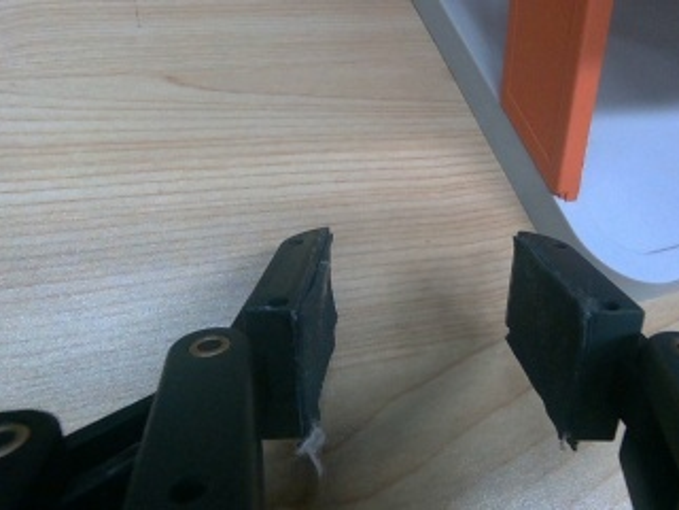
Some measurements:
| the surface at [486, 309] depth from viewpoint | 11.7 cm |
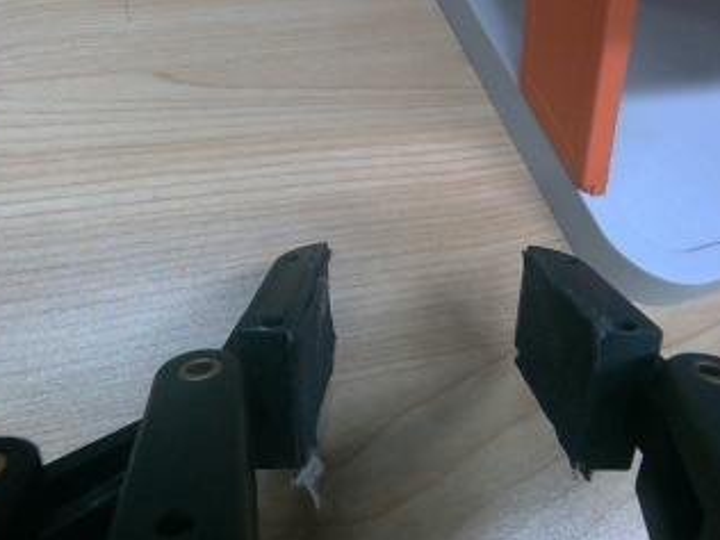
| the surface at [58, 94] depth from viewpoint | 13.1 cm |
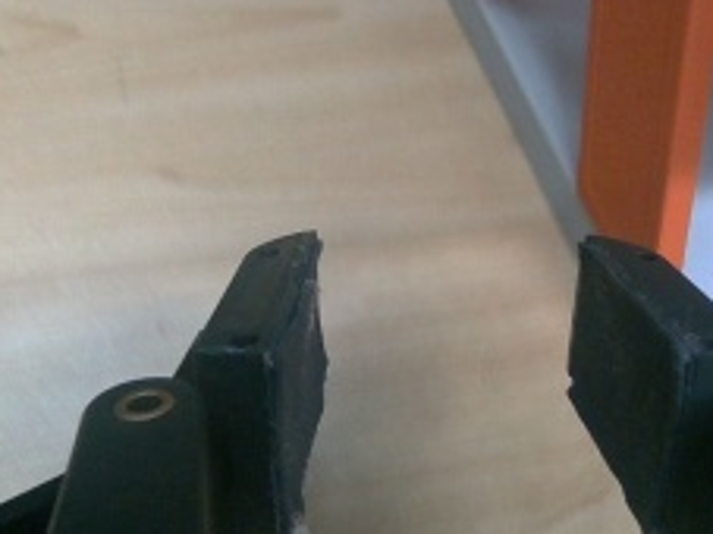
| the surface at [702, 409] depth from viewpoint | 7.0 cm |
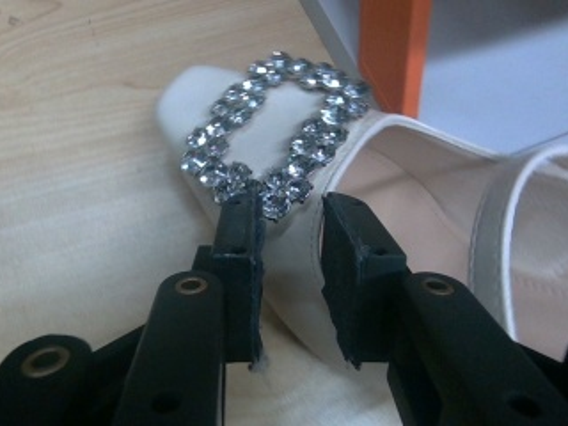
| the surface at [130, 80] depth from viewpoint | 16.0 cm |
